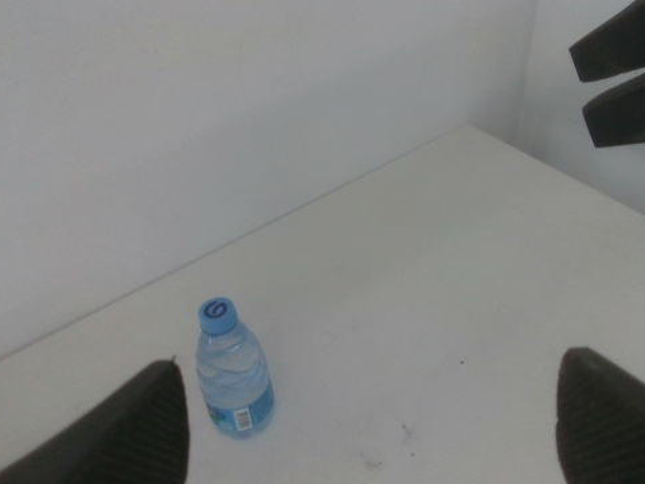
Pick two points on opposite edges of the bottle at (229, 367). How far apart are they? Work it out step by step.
True span ≈ 6.0 cm
Opposite edges: (198, 375), (265, 359)
Apparent span = √((265 - 198)² + (375 - 359)²) = 69 px
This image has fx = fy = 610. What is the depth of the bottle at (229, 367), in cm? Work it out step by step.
Distance from the camera = focal length × true span / apparent span = 610 × 6.0 / 69 = 53.0 cm
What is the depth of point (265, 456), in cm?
59.3
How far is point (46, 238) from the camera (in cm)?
64.9
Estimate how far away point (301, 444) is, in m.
0.601
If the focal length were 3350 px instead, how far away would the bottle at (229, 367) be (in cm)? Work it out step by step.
Distance from the camera = focal length × true span / apparent span = 3350 × 6.0 / 69 = 291.3 cm
